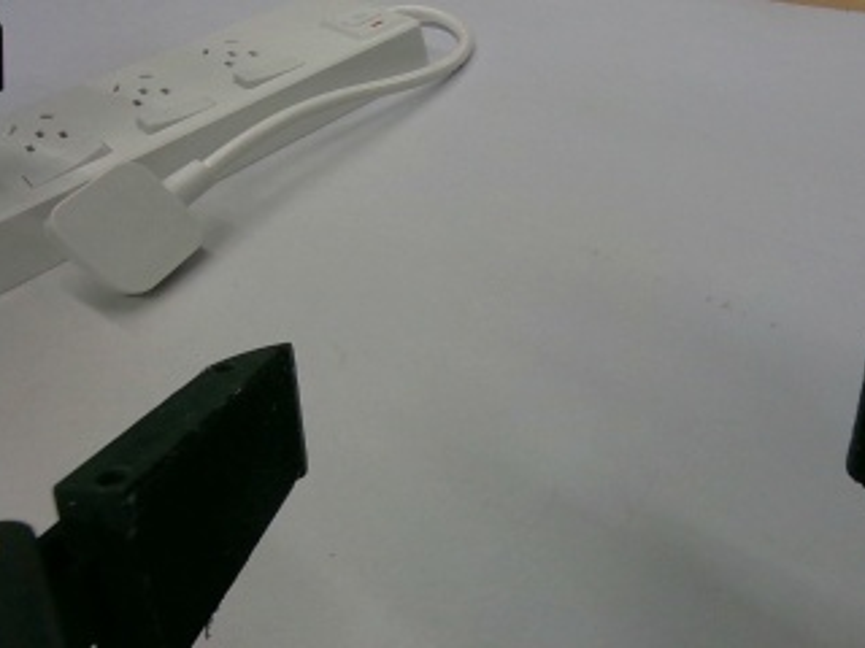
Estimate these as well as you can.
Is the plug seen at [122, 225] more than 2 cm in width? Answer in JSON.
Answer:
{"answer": true}
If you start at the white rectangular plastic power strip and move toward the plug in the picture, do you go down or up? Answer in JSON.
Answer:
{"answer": "down"}
